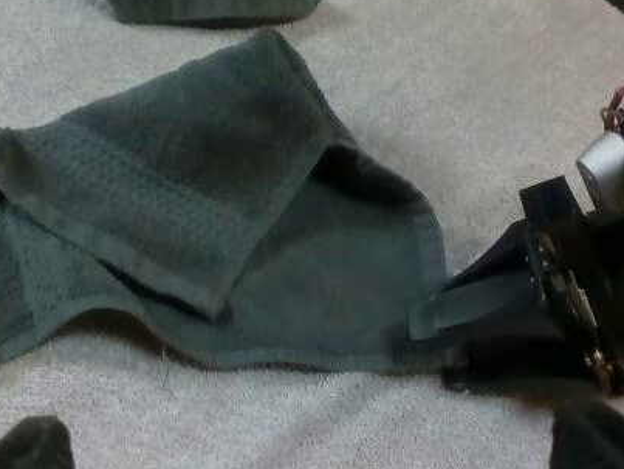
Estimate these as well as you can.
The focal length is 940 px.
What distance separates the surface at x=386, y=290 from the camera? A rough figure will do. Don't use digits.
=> Fifty centimetres.
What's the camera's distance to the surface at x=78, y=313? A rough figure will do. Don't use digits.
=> Forty-four centimetres.
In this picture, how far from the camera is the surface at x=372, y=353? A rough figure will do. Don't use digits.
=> Forty-eight centimetres.
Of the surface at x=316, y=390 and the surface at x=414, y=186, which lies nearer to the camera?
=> The surface at x=316, y=390.
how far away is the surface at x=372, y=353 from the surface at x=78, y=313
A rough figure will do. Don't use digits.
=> Fifteen centimetres.
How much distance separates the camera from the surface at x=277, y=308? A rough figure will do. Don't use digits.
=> Forty-eight centimetres.
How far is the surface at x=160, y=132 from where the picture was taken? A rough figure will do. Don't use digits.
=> Forty-seven centimetres.
